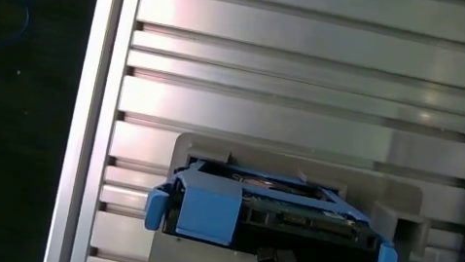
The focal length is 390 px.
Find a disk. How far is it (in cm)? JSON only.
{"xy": [264, 219], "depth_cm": 17.9}
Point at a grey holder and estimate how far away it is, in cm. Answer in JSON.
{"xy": [332, 168], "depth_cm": 33.2}
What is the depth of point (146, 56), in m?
0.334
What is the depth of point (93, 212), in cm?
33.0
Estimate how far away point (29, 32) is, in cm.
114.8
